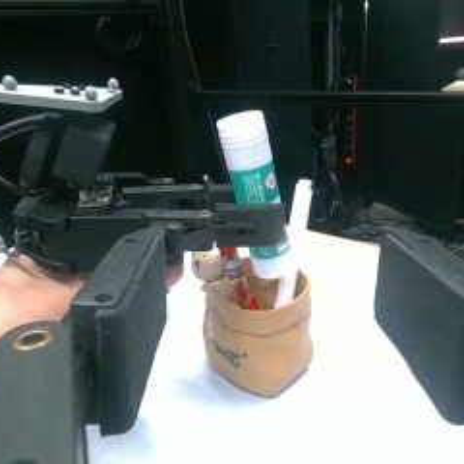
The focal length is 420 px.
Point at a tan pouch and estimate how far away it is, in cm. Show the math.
Pixel: (256, 341)
Edges: (203, 327), (308, 327)
Apparent size = 308 − 203 = 105 px
Physical size ≈ 7.6 cm
Depth = focal length × physical size ÷ apparent size = 420 × 7.6 ÷ 105 = 30.4 cm
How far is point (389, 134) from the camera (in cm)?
192.3
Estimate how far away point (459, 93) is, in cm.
99.9
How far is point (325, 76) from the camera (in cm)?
202.2
